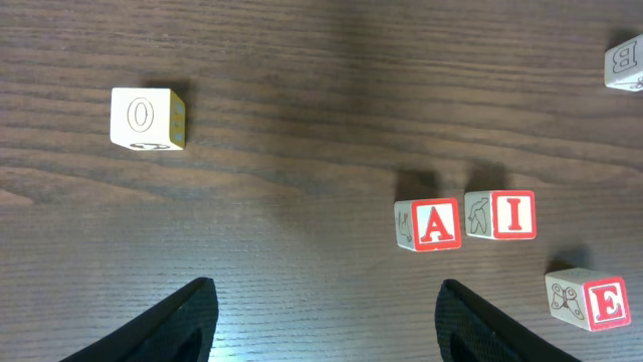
**For the fingers to point straight at the B-faced block located at 624,56, how much horizontal and vertical travel is needed?**
Just 8.7 in right and 2.0 in up.

**how far ahead of the gripper tips is the B-faced block located at 624,56 along its axis**
Around 7.2 in to go.

**Tell me whether the cube located at 427,217 sits left of the fingers.**
no

**What advance is still needed to bring the fingertips level with the cube located at 427,217?**
Estimated 3.6 in.

